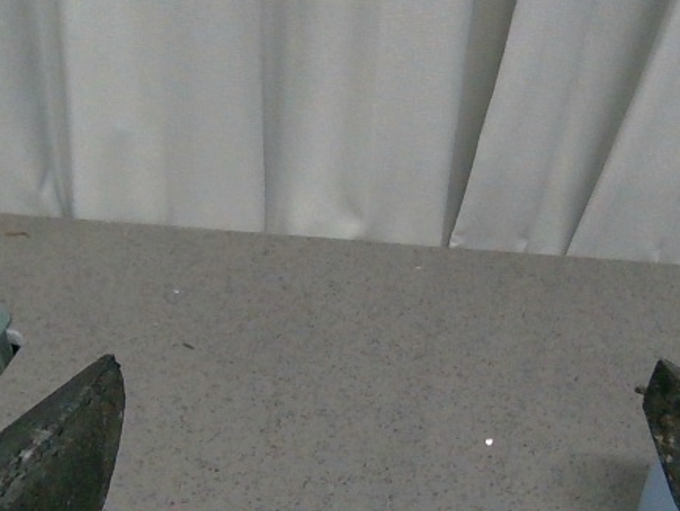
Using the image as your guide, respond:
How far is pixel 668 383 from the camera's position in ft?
0.314

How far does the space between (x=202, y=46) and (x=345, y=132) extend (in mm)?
154

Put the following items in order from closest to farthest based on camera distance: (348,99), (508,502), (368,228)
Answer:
(508,502) < (348,99) < (368,228)

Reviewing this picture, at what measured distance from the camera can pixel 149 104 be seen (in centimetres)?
59.2

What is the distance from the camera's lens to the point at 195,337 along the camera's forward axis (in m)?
0.517

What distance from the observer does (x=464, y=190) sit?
0.648 metres

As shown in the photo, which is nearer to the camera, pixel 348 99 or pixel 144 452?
pixel 144 452

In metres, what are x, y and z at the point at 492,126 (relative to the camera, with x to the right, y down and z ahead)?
(0.143, -0.121, 0.591)

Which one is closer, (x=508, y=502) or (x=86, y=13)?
(x=508, y=502)

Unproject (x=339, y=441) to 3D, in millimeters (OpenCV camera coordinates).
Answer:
(-1, 131, 439)

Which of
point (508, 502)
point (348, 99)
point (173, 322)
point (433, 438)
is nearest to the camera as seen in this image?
point (508, 502)

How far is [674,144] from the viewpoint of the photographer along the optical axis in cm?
59.7

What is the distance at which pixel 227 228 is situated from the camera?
0.662 m

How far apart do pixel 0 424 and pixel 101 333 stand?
107 millimetres

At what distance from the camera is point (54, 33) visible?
1.861ft

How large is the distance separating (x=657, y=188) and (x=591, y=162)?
0.225 ft

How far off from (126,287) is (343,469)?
27.2cm

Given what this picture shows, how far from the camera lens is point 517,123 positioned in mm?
590

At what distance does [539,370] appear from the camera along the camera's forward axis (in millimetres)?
519

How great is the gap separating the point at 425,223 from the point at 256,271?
185 mm

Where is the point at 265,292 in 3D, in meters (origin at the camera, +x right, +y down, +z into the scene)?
(-0.069, 0.034, 0.578)

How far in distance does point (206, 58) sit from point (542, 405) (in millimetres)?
413
